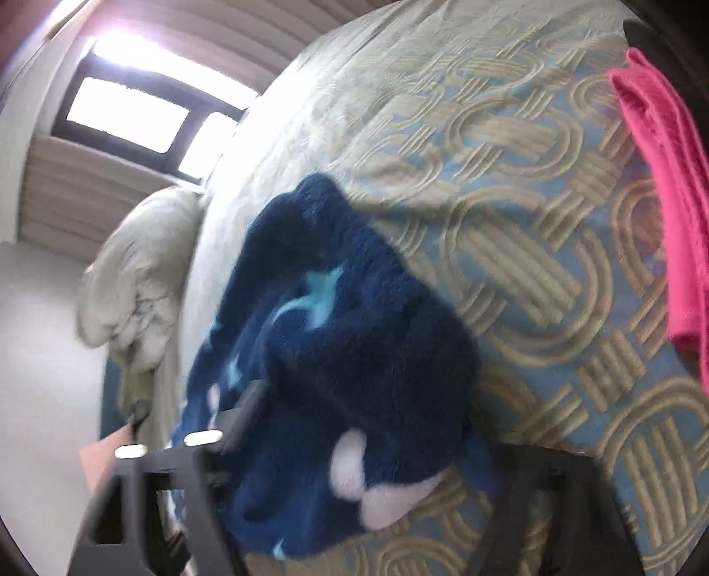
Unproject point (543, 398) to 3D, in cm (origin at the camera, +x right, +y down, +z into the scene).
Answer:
(7.6, 3.6, 8.6)

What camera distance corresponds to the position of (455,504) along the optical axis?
0.323ft

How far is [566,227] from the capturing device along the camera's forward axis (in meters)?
0.092

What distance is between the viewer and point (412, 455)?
7.4 cm

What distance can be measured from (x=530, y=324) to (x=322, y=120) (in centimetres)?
36.2

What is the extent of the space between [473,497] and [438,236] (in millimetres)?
139

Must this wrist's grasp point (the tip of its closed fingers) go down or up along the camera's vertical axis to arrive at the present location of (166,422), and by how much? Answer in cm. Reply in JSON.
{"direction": "down", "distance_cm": 31.0}

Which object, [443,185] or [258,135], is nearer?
[443,185]

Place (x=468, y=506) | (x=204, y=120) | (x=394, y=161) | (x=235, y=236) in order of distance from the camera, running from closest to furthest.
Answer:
(x=468, y=506) < (x=394, y=161) < (x=235, y=236) < (x=204, y=120)

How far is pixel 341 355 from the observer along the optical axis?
0.081m

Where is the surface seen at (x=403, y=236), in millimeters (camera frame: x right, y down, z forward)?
(31, -45, 165)

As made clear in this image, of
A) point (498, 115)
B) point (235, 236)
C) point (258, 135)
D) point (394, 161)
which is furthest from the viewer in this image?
point (258, 135)

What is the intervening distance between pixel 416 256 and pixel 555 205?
85 millimetres

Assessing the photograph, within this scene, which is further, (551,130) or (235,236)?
(235,236)

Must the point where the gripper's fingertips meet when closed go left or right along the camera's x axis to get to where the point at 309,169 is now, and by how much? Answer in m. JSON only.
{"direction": "left", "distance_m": 0.054}

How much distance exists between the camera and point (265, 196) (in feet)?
1.251

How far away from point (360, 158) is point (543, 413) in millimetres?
237

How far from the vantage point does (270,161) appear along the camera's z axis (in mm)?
420

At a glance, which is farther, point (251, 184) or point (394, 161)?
point (251, 184)

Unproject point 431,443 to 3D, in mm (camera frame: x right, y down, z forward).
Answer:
(24, 41, 74)

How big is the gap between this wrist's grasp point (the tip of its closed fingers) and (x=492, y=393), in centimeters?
6.5

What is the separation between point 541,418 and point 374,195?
182mm

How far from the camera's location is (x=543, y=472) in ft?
0.165

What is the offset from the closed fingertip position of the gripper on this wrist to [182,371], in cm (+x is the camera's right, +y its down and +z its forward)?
(-40.9, 11.3, 41.4)

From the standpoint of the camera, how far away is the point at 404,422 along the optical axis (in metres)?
0.075

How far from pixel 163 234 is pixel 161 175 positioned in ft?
4.391

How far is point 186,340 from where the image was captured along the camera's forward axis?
1.850 ft
